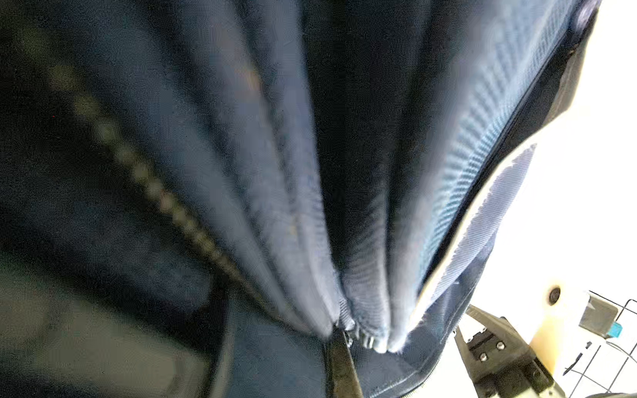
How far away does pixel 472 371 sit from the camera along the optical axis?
0.264 meters

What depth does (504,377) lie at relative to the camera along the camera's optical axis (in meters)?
0.251

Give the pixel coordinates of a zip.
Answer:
(159, 195)

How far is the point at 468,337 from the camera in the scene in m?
0.285

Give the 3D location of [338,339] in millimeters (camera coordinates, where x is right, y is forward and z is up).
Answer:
(7, 86, -44)

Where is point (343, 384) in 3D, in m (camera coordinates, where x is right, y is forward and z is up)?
(0.007, 0.071, -0.048)

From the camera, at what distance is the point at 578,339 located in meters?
0.239

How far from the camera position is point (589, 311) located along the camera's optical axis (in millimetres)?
240

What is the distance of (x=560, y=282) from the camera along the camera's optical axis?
0.269 m

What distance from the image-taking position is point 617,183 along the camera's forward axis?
0.535m

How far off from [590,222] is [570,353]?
18.94 inches

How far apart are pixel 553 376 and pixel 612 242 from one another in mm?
500

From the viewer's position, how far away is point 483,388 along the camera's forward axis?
0.831ft
